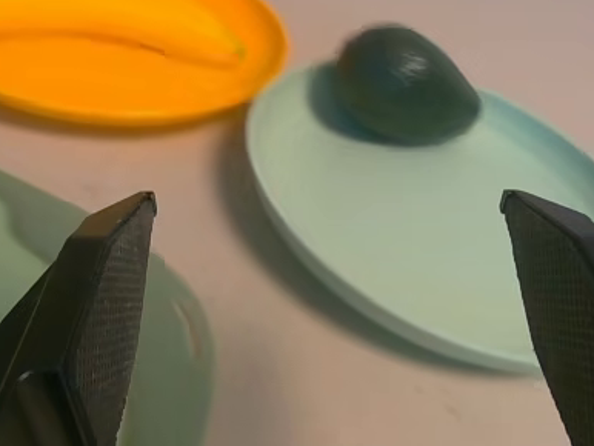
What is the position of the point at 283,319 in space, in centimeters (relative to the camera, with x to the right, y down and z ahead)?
(-0.5, 3.5, 22.4)

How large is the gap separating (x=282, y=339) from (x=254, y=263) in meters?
0.034

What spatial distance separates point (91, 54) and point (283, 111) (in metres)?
0.101

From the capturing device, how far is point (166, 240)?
9.08 inches

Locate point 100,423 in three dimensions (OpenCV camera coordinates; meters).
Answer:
(-0.029, 0.029, 0.090)

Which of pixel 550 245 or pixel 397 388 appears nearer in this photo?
pixel 550 245

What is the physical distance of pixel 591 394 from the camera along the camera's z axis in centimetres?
9.3

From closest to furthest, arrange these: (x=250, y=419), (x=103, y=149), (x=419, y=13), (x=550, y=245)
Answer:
(x=550, y=245) → (x=250, y=419) → (x=103, y=149) → (x=419, y=13)

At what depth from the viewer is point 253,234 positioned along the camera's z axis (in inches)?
9.73

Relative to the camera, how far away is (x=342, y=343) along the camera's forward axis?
225 millimetres

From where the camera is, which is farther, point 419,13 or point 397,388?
point 419,13

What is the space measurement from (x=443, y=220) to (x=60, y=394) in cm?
23.0

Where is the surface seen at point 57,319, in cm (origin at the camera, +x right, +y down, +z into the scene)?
(-3.4, 1.4, 8.6)

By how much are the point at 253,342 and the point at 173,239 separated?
2.02 inches

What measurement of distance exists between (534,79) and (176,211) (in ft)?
0.991

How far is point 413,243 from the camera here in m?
0.269

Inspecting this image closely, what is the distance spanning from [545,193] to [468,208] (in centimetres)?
5.3

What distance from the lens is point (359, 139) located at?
0.308 m

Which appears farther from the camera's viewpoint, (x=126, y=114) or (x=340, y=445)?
(x=126, y=114)

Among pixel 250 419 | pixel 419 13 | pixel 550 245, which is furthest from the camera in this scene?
pixel 419 13

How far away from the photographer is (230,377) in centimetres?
20.1

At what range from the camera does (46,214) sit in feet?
0.723

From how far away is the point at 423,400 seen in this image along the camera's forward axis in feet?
0.717
